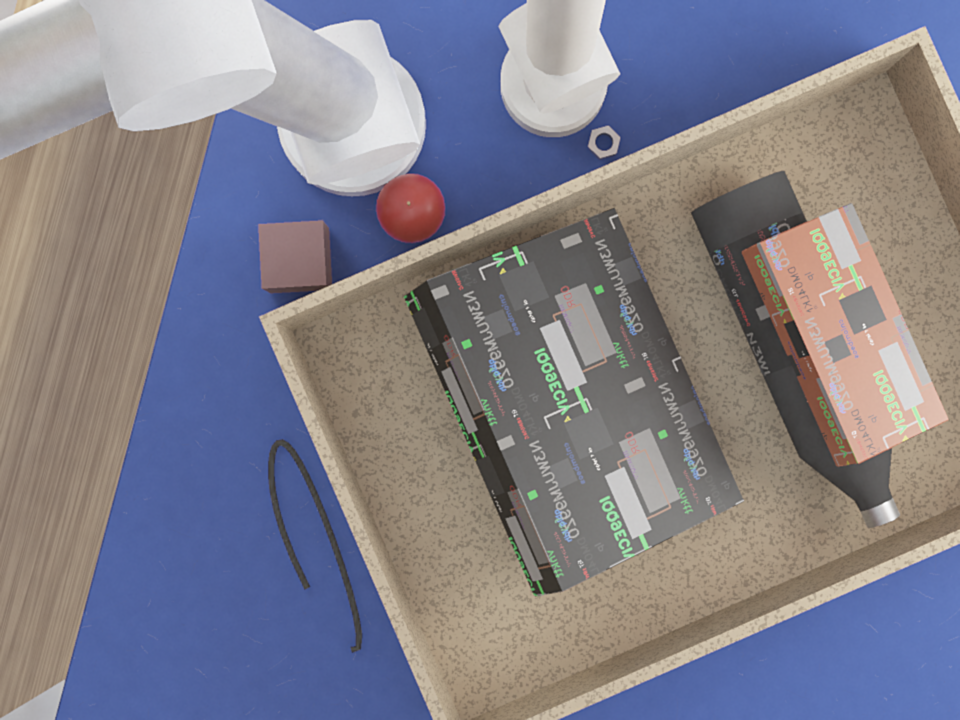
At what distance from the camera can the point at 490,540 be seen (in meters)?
1.50

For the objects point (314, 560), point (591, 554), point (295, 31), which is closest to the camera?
point (295, 31)

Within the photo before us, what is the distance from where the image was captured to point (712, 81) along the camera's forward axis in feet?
4.98

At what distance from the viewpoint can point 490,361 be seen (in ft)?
4.55

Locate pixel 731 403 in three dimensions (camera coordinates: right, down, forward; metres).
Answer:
(0.224, 0.039, 1.504)

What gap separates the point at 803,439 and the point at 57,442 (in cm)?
83.9

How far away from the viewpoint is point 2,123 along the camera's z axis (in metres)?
1.01

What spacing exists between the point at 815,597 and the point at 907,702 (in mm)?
190

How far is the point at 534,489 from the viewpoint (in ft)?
4.52

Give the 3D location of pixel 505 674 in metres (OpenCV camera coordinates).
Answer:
(0.023, 0.279, 1.498)

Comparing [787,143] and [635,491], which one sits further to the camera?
[787,143]

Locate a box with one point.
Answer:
(573, 401)

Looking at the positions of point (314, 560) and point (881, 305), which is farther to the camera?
point (314, 560)

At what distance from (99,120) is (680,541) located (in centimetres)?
70.7

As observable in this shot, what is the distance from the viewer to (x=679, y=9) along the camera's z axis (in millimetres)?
1520

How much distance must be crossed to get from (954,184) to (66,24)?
80.7cm

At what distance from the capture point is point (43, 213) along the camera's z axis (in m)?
1.57

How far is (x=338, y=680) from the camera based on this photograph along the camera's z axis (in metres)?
1.50
